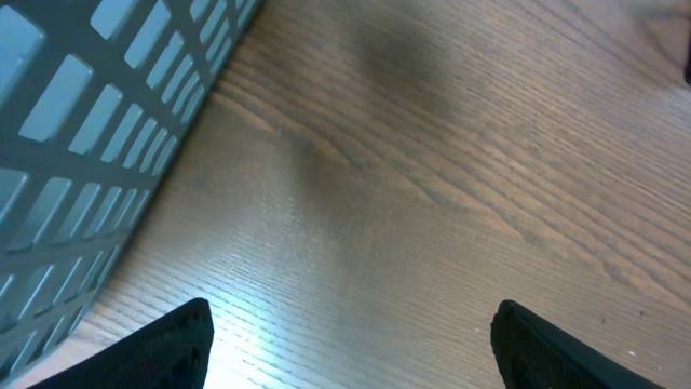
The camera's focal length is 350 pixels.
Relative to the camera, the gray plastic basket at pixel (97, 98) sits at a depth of 0.118 m.
